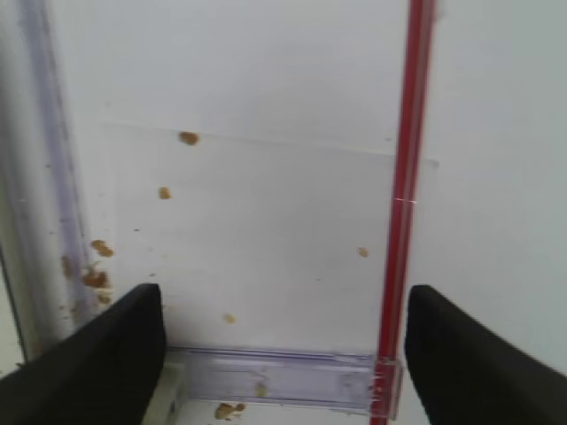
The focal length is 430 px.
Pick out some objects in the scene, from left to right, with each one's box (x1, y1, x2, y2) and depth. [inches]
- clear plastic tray: [6, 0, 406, 417]; 8.2 in
- brown crumb: [61, 255, 73, 280]; 9.0 in
- brown crumb: [82, 268, 110, 289]; 9.1 in
- brown crumb: [90, 240, 114, 258]; 8.8 in
- brown crumb: [97, 293, 112, 305]; 9.3 in
- brown crumb: [159, 187, 172, 199]; 8.4 in
- brown crumb: [179, 132, 200, 146]; 8.0 in
- brown crumb: [214, 403, 235, 420]; 10.2 in

